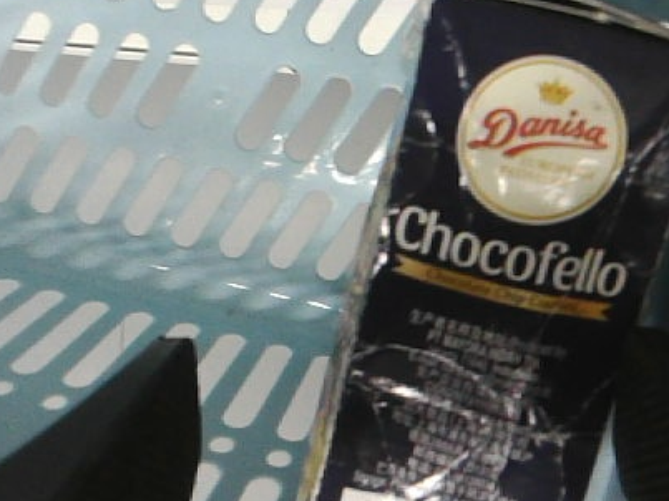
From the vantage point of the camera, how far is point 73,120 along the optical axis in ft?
0.99

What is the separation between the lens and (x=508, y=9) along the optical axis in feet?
0.34

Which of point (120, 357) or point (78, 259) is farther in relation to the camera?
point (78, 259)

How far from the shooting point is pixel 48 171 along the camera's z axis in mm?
309

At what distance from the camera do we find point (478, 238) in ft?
0.38

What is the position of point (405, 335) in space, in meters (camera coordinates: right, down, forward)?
(0.011, 0.013, 0.123)

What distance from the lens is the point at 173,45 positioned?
281 millimetres

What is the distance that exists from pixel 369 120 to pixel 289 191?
3.8 centimetres

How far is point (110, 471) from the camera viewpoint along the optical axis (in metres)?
0.09

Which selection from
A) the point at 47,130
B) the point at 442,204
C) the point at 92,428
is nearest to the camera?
the point at 92,428

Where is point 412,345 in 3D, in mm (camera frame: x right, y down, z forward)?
(12, 14, 123)

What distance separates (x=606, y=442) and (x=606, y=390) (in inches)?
0.43

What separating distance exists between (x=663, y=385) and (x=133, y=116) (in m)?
0.23

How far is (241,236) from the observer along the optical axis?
297mm

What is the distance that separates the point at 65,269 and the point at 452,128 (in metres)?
0.23

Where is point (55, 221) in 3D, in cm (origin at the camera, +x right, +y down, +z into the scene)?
(-10.2, -1.1, 31.2)

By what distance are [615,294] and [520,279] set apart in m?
0.01

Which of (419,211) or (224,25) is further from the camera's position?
(224,25)

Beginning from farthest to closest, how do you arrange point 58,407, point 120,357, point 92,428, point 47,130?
point 47,130
point 120,357
point 58,407
point 92,428

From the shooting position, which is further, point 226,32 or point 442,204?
point 226,32

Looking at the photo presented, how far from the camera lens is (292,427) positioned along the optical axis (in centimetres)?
24.9

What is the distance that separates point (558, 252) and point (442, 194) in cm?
1.8

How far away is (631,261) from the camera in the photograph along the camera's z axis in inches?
4.49
